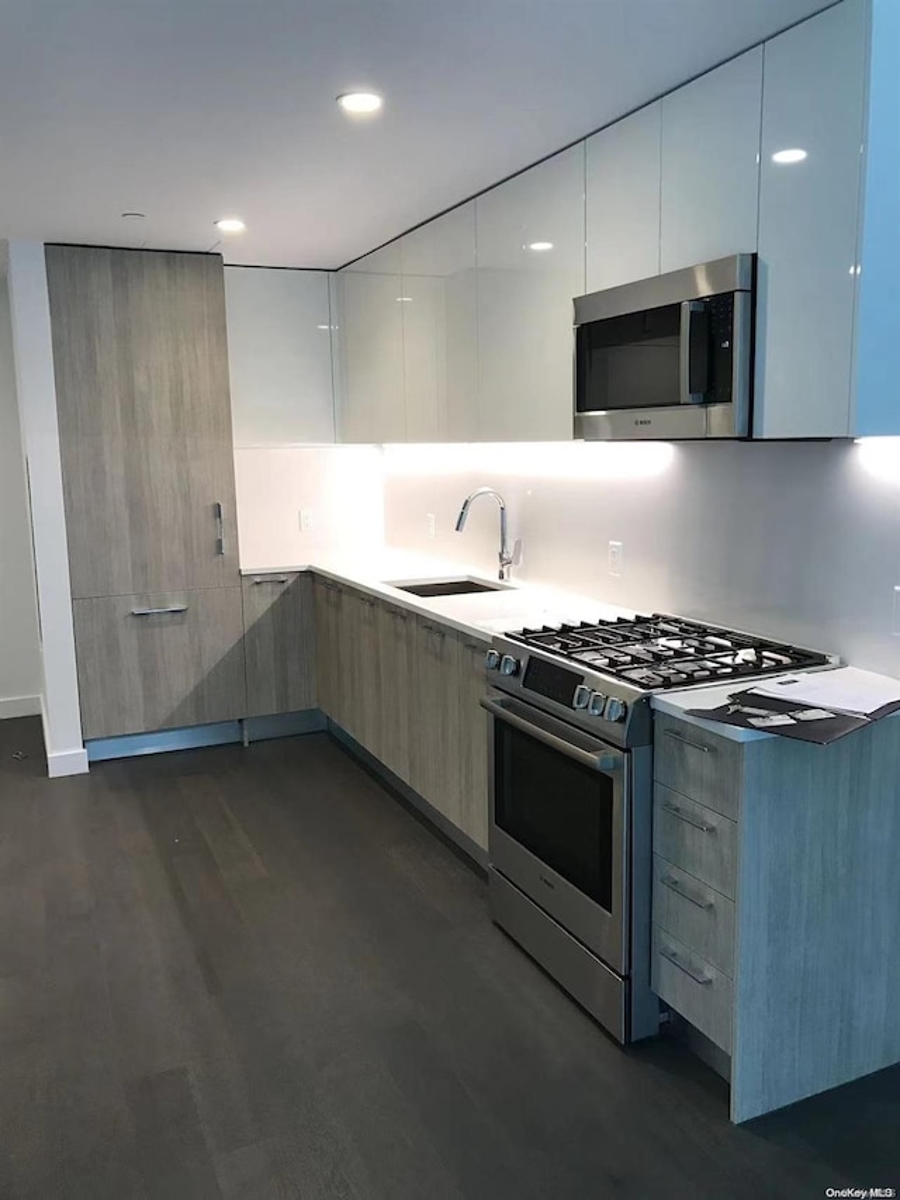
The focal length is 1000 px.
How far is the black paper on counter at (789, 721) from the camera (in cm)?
215.2
